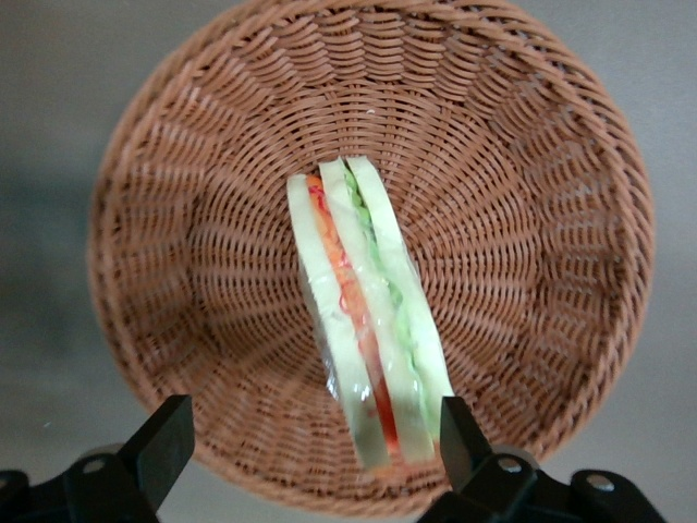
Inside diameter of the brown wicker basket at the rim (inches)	10.8 in
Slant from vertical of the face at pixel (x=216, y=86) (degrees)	31°
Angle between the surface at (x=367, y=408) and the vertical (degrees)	71°
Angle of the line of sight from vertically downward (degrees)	14°
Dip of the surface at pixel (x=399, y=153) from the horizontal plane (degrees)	9°
